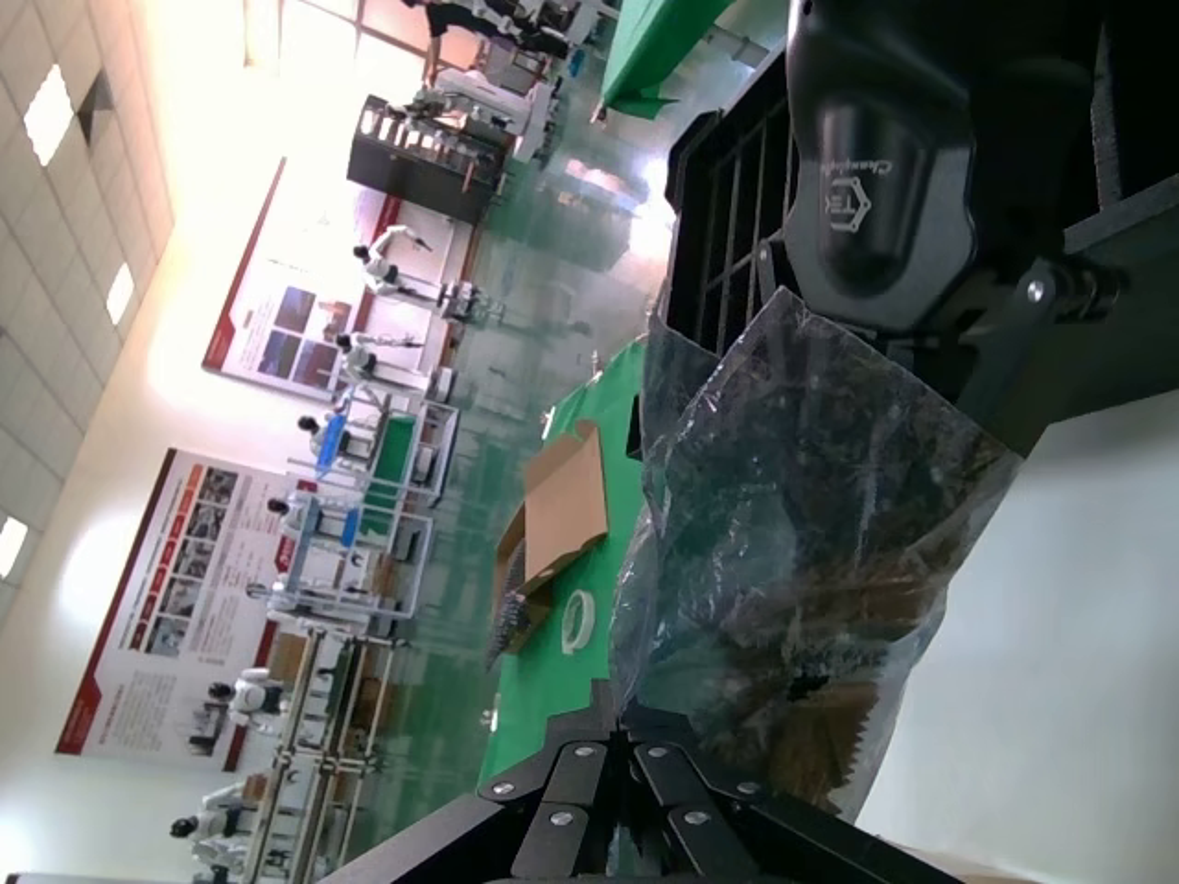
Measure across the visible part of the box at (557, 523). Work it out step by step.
Real size ≈ 42.5 cm
Edges: (512, 650), (593, 425)
Size in pixels = sqrt((593 - 512)^2 + (650 - 425)^2) = 239 px
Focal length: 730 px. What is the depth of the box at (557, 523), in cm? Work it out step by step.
Distance from the camera = focal length * real size / size in pixels = 730 * 42.5 / 239 = 129.8 cm
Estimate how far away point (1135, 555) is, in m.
0.37
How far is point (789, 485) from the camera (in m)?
0.20
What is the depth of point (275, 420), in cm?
735.9
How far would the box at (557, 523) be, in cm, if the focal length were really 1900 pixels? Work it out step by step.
Distance from the camera = focal length * real size / size in pixels = 1900 * 42.5 / 239 = 337.9 cm
